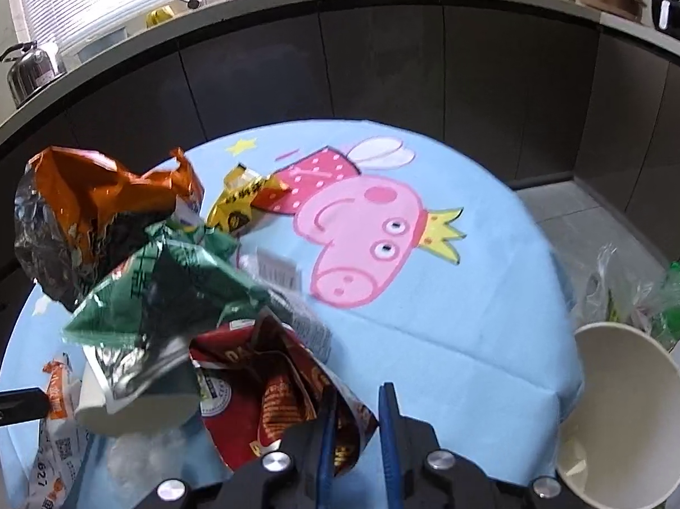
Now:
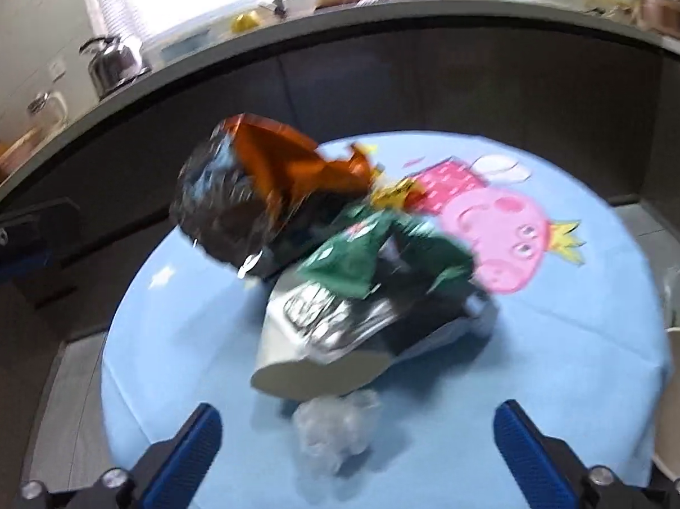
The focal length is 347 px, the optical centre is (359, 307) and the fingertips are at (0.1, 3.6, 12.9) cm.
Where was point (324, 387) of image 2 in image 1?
[139, 427]
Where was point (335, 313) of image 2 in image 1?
[126, 358]
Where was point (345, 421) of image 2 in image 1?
[151, 460]
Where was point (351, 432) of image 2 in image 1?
[157, 473]
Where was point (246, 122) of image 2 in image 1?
[54, 149]
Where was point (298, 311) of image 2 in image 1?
[102, 353]
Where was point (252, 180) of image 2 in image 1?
[56, 214]
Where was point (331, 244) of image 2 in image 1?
[95, 294]
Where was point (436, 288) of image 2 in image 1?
[221, 324]
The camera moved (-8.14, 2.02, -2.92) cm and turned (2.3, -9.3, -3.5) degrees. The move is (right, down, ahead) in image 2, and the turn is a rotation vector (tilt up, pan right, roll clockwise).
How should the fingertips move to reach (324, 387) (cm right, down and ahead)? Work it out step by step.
Same point in image 1: (139, 427)
Lens distortion: too large to triangulate
Depth ≈ 20.8 cm
Right of the camera = (x - centre x) × depth / focal length = (324 - 359) × 20.8 / 347 = -2.1 cm
Down from the camera = (y - centre y) × depth / focal length = (387 - 307) × 20.8 / 347 = 4.8 cm
Offset = (right, down, depth) - fingertips = (-2.1, 4.8, 20.8) - (0.1, 3.6, 12.9) = (-2.2, 1.2, 7.9) cm
Between the fingers? no
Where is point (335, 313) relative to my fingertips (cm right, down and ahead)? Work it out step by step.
Same point in image 1: (126, 358)
Lens distortion: too large to triangulate
Depth ≈ 19.6 cm
Right of the camera = (x - centre x) × depth / focal length = (335 - 359) × 19.6 / 347 = -1.4 cm
Down from the camera = (y - centre y) × depth / focal length = (313 - 307) × 19.6 / 347 = 0.3 cm
Offset = (right, down, depth) - fingertips = (-1.4, 0.3, 19.6) - (0.1, 3.6, 12.9) = (-1.5, -3.3, 6.7) cm
Between the fingers? no
